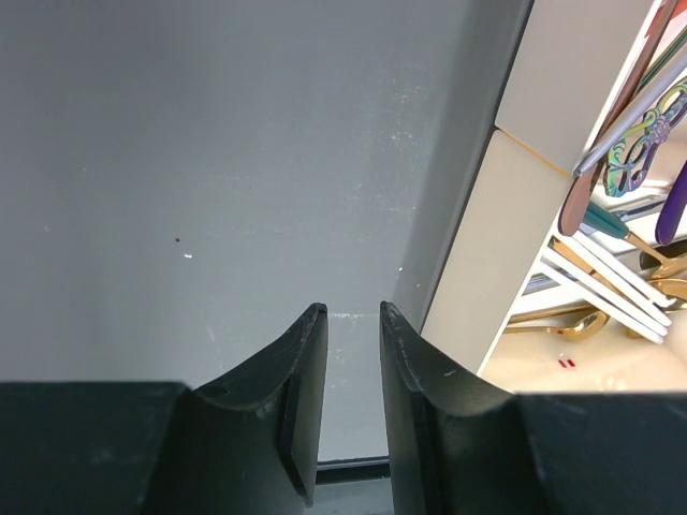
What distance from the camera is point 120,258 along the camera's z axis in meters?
0.228

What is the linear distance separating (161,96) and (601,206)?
26.6cm

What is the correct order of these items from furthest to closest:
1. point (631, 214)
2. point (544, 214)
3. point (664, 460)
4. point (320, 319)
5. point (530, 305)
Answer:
point (530, 305)
point (631, 214)
point (544, 214)
point (320, 319)
point (664, 460)

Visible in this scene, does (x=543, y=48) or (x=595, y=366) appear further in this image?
(x=595, y=366)

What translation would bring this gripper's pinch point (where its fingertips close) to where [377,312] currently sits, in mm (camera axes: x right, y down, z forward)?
(19, 19, 144)

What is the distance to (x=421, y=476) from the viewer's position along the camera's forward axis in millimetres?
61

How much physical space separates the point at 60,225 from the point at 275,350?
175mm

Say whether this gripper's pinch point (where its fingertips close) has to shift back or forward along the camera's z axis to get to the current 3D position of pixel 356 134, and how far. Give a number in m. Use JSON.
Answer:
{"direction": "forward", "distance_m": 0.065}

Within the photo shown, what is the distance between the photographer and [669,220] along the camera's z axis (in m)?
0.178

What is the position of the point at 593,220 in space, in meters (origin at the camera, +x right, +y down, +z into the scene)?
(0.153, -0.024, 0.261)

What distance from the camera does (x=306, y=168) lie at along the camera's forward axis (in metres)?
0.220

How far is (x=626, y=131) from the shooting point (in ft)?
0.535

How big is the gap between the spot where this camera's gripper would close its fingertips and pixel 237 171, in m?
0.107

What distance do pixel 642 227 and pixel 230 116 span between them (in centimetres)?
28.2

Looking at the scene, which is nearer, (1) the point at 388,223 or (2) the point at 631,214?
(1) the point at 388,223

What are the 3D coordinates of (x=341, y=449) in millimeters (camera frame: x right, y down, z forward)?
(-7, 177, 388)

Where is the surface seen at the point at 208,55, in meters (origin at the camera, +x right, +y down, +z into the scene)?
(-0.061, -0.088, 0.180)

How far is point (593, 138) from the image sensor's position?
0.520 feet

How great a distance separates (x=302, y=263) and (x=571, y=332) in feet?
0.725

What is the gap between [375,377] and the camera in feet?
1.099

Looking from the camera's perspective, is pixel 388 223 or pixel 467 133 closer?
pixel 467 133

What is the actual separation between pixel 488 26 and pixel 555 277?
17.5 centimetres

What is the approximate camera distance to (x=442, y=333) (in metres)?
0.278

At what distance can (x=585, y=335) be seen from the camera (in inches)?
13.05

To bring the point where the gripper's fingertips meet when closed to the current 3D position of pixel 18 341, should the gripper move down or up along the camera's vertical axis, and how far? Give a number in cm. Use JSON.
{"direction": "down", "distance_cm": 3.0}

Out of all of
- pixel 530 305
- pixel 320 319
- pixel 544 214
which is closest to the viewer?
pixel 320 319

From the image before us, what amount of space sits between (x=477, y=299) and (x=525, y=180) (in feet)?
0.239
